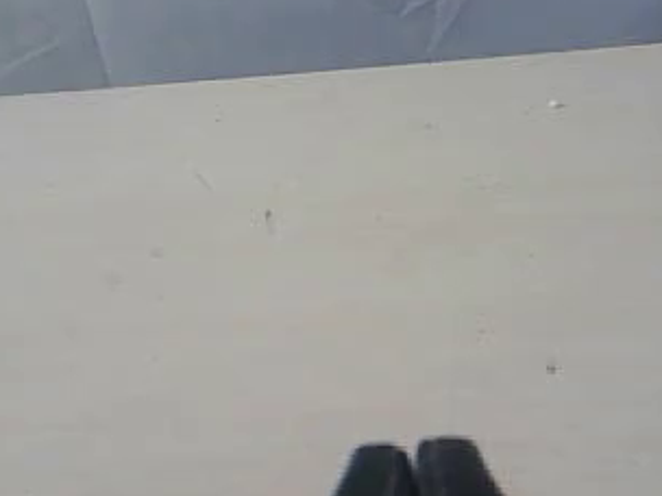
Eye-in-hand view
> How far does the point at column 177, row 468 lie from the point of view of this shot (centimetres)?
39.4 centimetres
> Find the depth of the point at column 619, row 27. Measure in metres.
0.799 metres
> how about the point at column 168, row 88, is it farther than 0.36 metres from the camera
Yes
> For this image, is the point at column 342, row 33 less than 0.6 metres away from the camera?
No
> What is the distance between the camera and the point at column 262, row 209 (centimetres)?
54.5 centimetres
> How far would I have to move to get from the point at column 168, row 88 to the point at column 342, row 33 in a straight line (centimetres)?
18.6 centimetres
